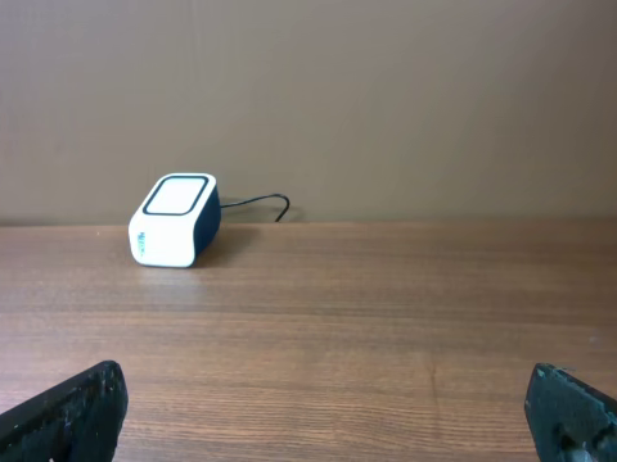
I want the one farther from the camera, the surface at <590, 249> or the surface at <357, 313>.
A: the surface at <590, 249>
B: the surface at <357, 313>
A
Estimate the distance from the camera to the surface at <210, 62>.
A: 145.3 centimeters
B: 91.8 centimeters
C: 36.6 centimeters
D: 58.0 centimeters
D
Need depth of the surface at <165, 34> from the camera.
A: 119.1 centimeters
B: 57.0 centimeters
B
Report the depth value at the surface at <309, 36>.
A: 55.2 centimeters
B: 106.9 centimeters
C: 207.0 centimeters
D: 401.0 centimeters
A
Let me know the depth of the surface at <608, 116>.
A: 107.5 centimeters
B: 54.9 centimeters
B
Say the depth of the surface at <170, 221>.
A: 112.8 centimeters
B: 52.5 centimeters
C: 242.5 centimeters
B
